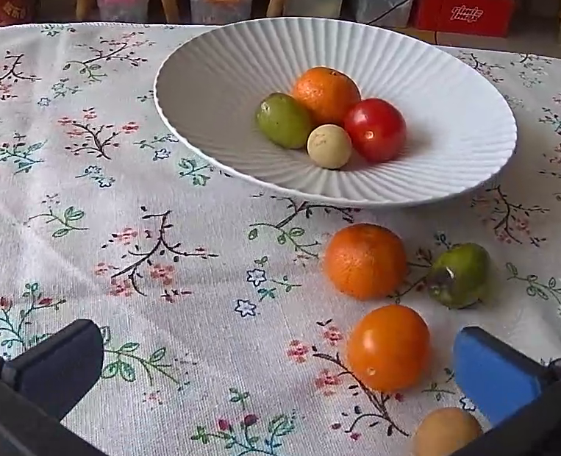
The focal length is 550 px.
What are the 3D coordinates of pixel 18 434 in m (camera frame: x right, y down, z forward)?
(-0.038, 0.031, 0.070)

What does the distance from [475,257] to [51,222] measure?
20.8 centimetres

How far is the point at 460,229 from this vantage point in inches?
11.28

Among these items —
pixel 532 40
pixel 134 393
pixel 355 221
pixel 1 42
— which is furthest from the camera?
pixel 532 40

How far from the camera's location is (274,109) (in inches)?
12.09

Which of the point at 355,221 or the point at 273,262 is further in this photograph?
the point at 355,221

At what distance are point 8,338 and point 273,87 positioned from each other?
0.231 meters

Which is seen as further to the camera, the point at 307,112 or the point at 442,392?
the point at 307,112

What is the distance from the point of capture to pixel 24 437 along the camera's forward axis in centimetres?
7.0

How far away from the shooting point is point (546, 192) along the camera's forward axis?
329 mm

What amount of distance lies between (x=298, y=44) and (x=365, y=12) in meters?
1.032

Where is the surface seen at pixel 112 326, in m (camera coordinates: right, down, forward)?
(-0.071, 0.042, 0.223)

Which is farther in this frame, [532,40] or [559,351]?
[532,40]

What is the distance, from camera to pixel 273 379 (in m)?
0.213

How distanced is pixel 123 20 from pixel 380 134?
1.077 meters

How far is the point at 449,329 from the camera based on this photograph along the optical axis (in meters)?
0.238

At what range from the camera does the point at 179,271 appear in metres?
0.249

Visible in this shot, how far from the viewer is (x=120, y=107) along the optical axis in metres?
0.350

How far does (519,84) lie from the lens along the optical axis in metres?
0.455

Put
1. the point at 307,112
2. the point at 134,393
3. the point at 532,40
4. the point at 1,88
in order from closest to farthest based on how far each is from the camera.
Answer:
1. the point at 134,393
2. the point at 307,112
3. the point at 1,88
4. the point at 532,40

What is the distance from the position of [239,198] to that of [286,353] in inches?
3.81

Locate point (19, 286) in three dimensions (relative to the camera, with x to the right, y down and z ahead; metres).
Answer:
(-0.119, 0.028, 0.229)

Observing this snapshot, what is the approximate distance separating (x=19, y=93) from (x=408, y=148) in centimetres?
27.1
